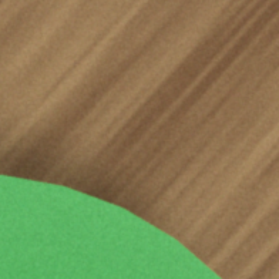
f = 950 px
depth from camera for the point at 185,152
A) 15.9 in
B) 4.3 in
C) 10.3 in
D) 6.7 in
C
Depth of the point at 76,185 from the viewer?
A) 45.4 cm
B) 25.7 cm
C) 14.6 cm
B
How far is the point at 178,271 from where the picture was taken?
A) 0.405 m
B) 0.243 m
B
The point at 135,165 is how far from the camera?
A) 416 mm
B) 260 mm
B
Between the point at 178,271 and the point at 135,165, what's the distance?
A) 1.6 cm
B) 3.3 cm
B
